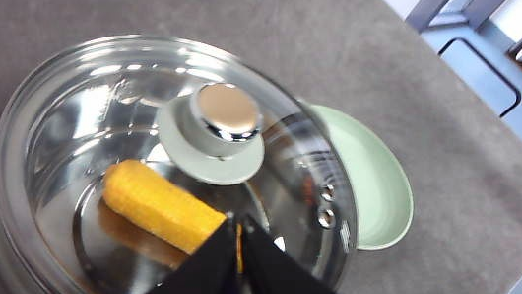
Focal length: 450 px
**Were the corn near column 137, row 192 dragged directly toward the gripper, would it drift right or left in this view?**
right

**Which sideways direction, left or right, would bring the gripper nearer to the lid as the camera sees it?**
left

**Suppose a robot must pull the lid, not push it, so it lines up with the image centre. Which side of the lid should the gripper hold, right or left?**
right

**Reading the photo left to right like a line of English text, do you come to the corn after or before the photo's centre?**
before

